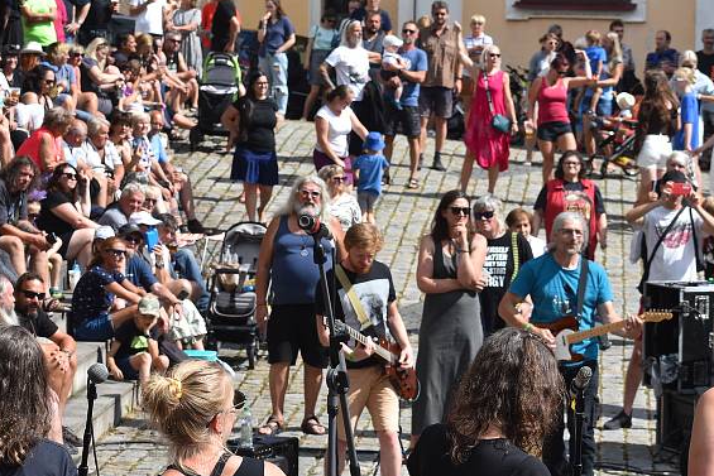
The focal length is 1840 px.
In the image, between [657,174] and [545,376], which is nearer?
[545,376]

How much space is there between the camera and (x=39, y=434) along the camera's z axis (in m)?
5.24

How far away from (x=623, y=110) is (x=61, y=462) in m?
18.1

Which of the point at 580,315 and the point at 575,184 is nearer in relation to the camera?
the point at 580,315

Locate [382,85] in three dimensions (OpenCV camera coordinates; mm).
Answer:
(287, -1738, 20867)

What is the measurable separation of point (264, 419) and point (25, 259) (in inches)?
124

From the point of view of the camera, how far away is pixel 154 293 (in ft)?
42.6

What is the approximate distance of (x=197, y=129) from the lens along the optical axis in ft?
72.7

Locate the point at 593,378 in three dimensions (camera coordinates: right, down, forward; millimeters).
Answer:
(1389, 824, 10834)

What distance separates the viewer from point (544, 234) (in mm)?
17879

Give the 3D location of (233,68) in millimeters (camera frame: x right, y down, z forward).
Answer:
(-1525, -2086, 22594)

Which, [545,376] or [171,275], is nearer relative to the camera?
[545,376]

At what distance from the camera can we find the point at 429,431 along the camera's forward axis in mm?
5255

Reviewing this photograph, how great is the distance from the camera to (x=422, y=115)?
21252 millimetres

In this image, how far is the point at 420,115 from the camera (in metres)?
21.0

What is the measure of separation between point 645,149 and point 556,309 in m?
7.39

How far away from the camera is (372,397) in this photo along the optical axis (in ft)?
33.1

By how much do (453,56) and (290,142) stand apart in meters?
2.49

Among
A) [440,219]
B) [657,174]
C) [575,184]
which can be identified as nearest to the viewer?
[440,219]

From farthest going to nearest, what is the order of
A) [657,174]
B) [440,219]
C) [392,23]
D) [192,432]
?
[392,23] → [657,174] → [440,219] → [192,432]

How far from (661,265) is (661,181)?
1.42 meters

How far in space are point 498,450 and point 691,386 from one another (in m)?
5.99

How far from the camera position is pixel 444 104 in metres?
21.6
